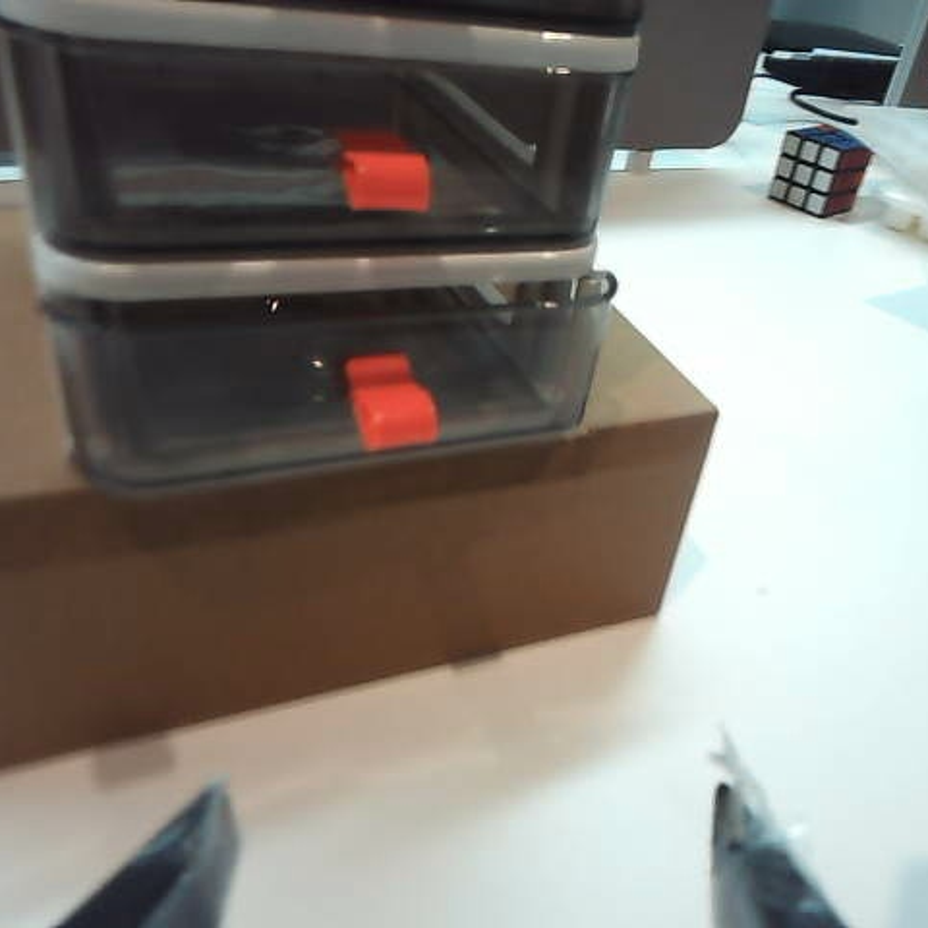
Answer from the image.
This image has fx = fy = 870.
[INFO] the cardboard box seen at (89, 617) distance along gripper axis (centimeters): 11.6
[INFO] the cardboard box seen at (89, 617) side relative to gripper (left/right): left
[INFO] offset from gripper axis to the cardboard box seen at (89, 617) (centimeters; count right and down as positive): (-11.3, 6.6)
